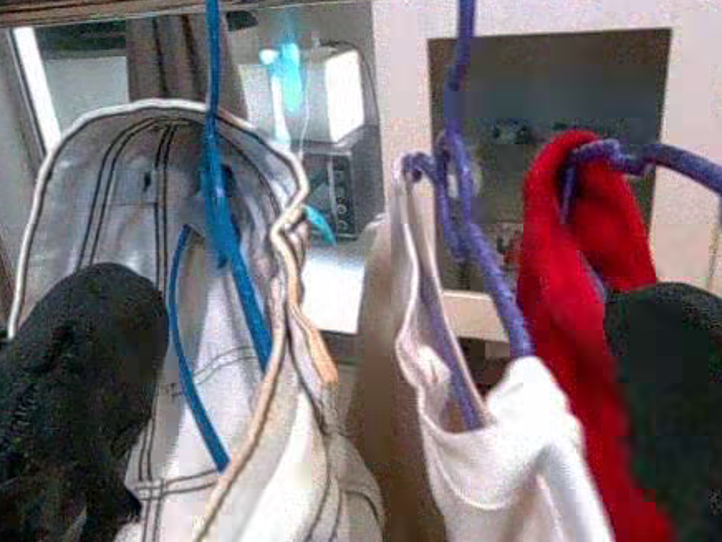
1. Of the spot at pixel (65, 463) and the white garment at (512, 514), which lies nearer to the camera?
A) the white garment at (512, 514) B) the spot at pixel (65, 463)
B
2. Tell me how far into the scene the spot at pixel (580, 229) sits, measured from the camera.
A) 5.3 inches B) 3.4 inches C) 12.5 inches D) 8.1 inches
C
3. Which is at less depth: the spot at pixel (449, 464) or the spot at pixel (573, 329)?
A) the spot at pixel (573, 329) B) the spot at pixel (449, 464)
B
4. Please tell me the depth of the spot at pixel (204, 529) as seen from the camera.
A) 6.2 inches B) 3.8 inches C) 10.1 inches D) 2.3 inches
A
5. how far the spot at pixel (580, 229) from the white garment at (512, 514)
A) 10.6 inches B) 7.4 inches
B
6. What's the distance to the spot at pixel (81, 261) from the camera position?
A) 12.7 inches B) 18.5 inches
A
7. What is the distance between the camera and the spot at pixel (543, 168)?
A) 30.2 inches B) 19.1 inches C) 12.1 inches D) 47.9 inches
C
